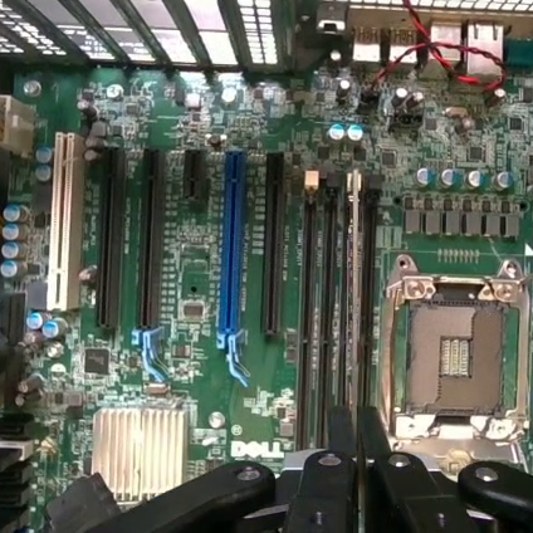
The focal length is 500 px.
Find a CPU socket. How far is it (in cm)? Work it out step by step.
Location: (456, 351)
Edge pixels: (378, 362), (529, 367)
Size in the image = sqrt((529 - 378)**2 + (367 - 362)**2) = 151 px
Actual size ~ 8.0 cm
Distance from the camera = focal length * actual size / size in the image = 500 * 8.0 / 151 = 26.5 cm
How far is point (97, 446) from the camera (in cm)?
24.2
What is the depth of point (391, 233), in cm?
25.8
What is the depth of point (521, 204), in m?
0.260
